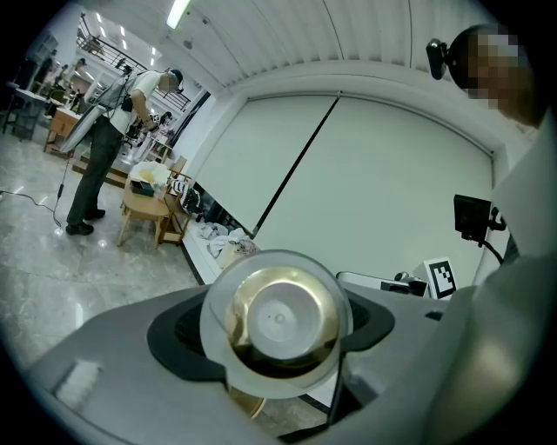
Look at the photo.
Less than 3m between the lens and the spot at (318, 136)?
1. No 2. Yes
2
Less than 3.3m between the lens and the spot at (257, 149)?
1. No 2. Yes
2
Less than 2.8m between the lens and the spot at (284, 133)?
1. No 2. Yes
2
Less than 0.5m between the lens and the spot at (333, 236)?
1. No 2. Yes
1
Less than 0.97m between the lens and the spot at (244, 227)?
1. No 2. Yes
1
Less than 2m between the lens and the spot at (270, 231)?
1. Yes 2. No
1
